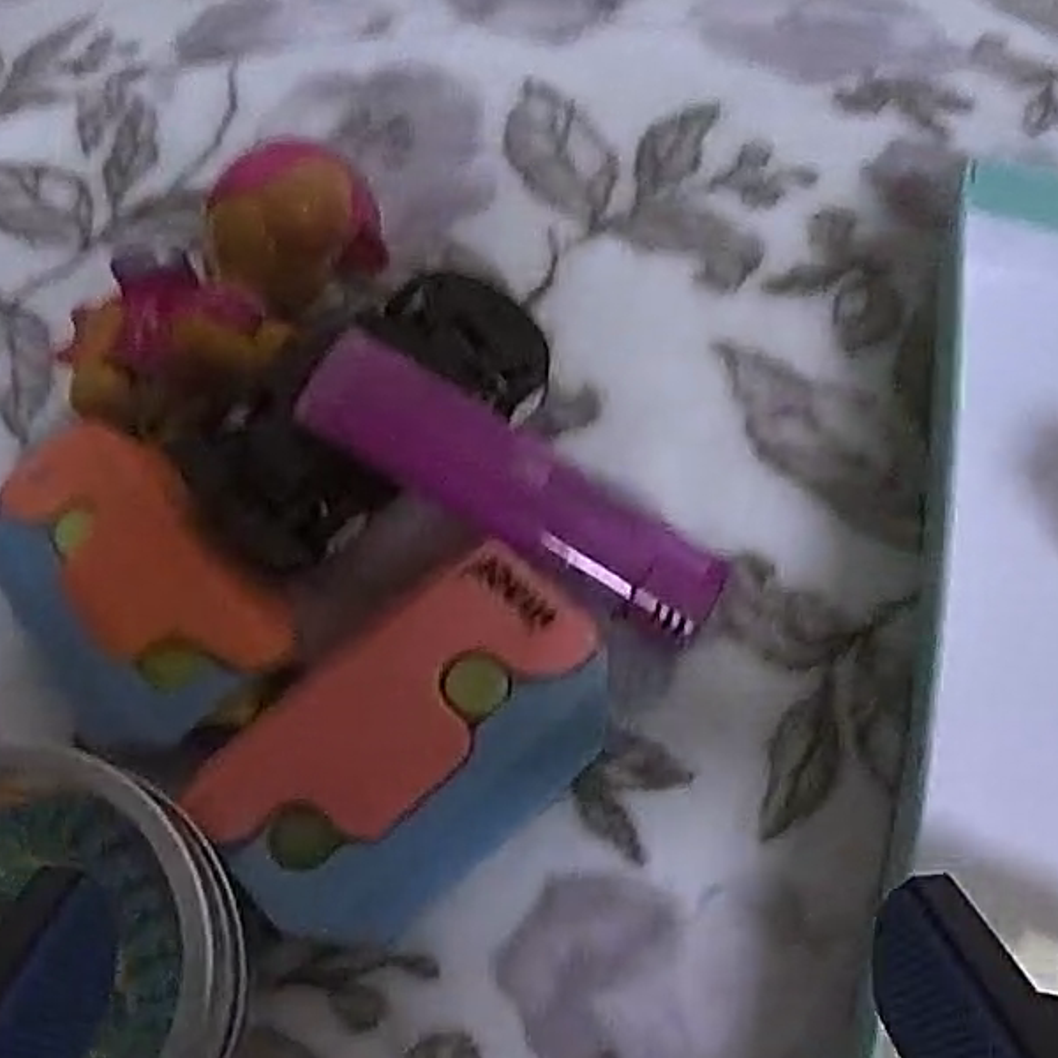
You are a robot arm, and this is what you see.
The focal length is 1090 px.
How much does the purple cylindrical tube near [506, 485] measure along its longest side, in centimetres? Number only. 8.0
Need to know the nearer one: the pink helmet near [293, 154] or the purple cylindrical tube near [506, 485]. purple cylindrical tube
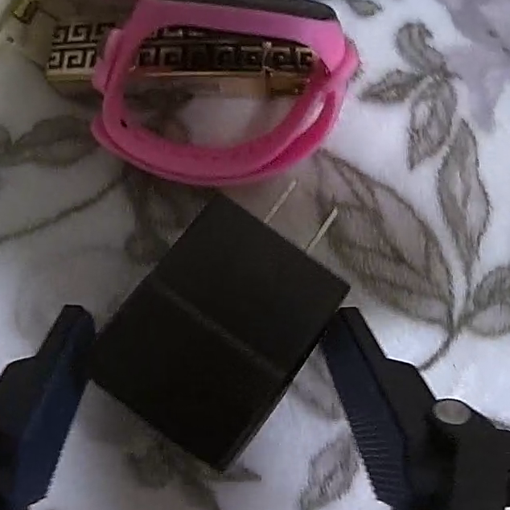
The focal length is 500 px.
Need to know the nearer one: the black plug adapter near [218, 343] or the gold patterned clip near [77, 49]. black plug adapter
